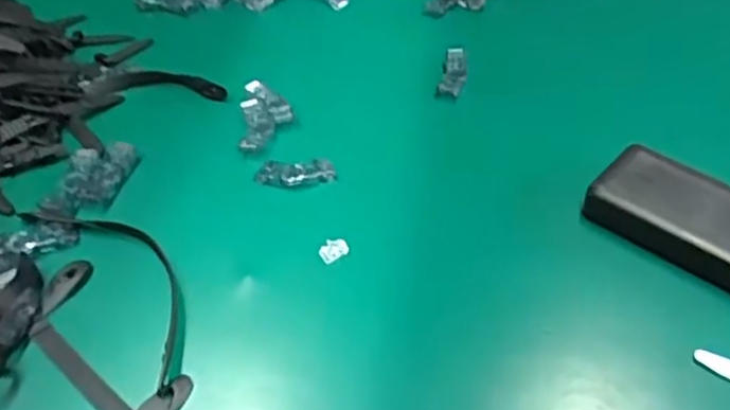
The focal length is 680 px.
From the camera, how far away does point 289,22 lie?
0.72 metres

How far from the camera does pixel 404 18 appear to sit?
70.2 centimetres

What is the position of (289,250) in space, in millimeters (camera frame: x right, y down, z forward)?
(-51, 32, 492)

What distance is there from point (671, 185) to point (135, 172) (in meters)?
0.40

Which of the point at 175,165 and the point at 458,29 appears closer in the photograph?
the point at 175,165

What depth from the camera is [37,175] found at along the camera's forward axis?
564 millimetres

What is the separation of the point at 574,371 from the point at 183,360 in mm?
234

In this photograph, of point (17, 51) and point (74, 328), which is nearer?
point (74, 328)

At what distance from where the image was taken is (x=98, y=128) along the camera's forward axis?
0.60 meters

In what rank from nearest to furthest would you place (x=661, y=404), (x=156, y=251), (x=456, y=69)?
(x=661, y=404), (x=156, y=251), (x=456, y=69)

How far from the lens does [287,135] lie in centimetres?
57.4

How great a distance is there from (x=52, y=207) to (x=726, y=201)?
47.4cm

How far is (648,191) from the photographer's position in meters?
0.46

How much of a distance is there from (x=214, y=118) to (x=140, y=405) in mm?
268

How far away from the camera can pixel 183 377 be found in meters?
0.42

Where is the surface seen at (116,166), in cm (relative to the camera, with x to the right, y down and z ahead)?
(-18.4, -2.8, 55.6)

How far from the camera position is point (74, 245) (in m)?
0.51

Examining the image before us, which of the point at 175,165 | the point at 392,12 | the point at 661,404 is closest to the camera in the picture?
the point at 661,404

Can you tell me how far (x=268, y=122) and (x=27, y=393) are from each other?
10.40 inches

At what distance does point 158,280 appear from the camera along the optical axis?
47.2 cm

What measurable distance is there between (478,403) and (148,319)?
20.8cm

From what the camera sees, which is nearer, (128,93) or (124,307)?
(124,307)

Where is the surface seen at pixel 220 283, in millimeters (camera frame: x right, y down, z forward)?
(-94, 53, 476)
